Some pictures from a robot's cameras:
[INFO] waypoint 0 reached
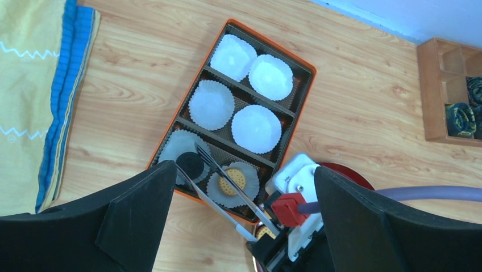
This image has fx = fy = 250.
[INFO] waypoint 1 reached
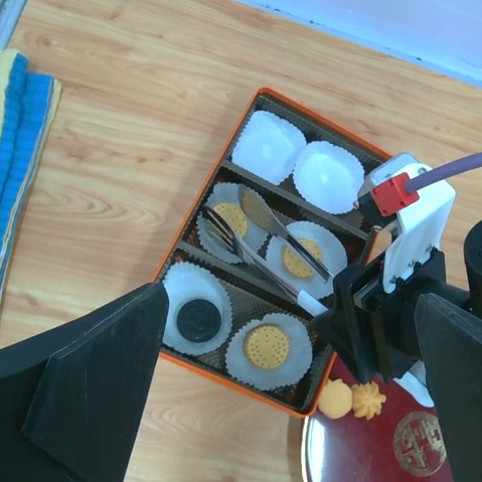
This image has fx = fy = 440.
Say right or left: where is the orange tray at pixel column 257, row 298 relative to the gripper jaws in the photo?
Left.

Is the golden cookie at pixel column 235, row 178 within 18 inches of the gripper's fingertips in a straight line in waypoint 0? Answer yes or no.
Yes.

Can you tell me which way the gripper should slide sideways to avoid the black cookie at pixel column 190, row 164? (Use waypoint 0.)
Right.

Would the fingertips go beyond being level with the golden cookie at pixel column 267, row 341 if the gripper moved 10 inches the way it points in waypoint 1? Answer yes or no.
Yes.

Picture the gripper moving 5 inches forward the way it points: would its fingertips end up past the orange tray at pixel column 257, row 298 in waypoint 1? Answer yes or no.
No.

